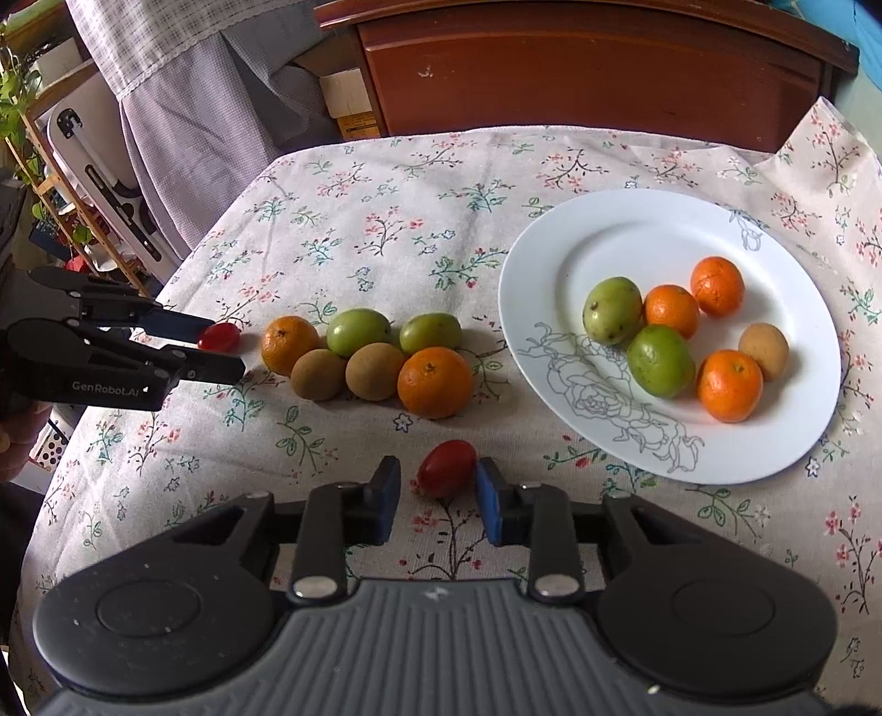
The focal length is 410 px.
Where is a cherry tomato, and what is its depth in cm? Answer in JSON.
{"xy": [445, 471], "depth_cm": 15.8}
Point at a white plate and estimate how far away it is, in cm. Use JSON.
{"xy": [650, 237], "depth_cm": 22.5}
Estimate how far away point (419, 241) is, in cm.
26.8
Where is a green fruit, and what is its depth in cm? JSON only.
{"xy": [660, 361], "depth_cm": 15.5}
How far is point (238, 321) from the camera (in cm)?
26.5
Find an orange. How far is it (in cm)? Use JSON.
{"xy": [436, 376], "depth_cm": 17.6}
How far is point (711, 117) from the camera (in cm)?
24.8
